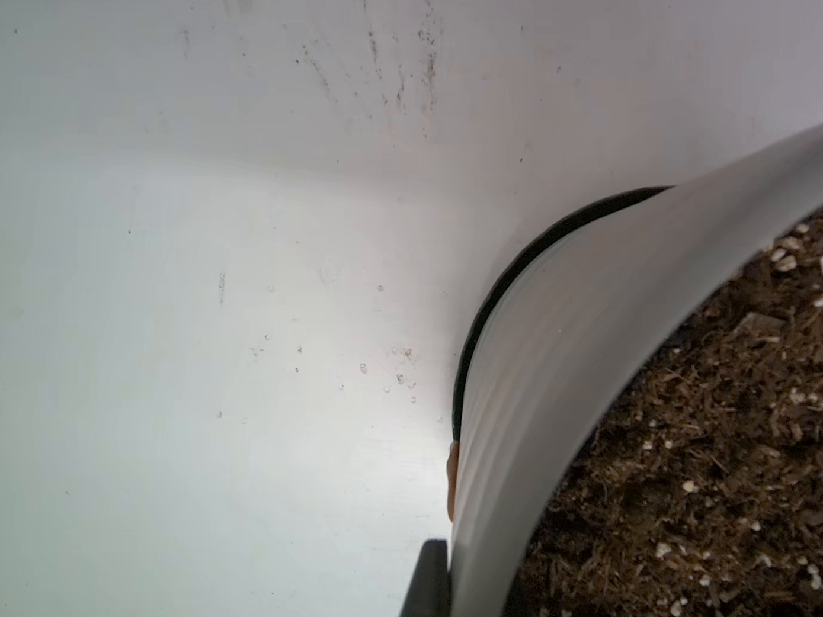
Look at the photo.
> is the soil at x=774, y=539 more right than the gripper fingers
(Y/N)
Y
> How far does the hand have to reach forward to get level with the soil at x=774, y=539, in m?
0.03
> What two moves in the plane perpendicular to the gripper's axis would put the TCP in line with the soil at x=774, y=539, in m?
0.11 right and 0.04 down
